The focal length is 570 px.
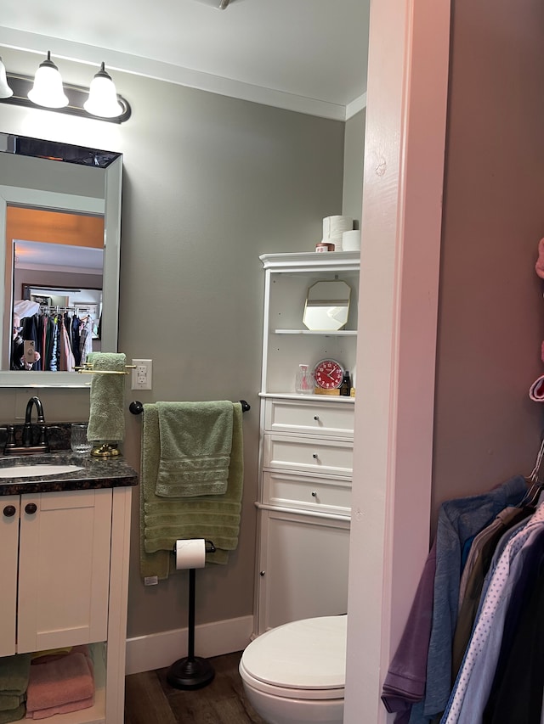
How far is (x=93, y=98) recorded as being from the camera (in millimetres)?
2186

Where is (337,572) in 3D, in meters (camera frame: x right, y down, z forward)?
(0.28, 0.91, 2.47)

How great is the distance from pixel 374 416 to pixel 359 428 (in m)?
0.05

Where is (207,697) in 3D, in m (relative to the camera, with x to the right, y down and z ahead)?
(-0.25, 1.30, 2.22)

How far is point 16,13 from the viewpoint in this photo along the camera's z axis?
2.07 meters

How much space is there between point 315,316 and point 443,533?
1.66 metres

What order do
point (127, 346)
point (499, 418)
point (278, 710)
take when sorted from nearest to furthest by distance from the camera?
point (499, 418)
point (278, 710)
point (127, 346)

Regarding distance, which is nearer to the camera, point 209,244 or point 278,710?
point 278,710

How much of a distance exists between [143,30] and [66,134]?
0.49m

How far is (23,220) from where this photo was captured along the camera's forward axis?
7.30 ft

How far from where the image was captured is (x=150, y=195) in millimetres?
2422

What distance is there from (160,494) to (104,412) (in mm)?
431

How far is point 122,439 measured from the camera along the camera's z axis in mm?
2199

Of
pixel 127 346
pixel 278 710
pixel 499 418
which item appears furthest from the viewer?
pixel 127 346

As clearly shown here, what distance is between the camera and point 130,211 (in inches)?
94.0

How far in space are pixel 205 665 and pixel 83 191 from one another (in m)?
2.02

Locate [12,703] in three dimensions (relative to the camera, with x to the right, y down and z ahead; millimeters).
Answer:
(-815, 1072, 1798)

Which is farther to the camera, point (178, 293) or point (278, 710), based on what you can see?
point (178, 293)

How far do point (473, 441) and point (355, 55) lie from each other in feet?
5.86

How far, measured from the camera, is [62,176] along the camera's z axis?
2287mm

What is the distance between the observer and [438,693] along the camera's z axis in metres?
1.02

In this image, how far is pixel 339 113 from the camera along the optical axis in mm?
2746
